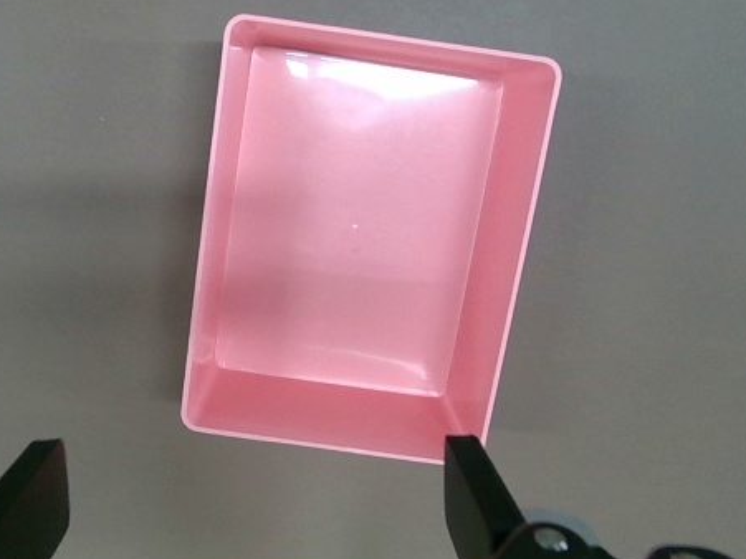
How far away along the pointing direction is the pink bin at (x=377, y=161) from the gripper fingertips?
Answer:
around 40.4 centimetres
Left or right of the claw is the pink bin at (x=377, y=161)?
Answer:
right
